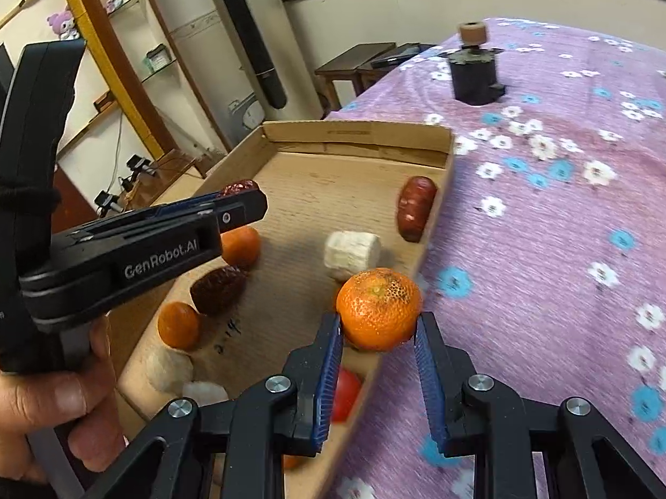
The tangerine: how wide? Report lengths in mm. Roughly is fine. Tell me briefly.
A grasp on the tangerine requires a jaw opening of about 30 mm.

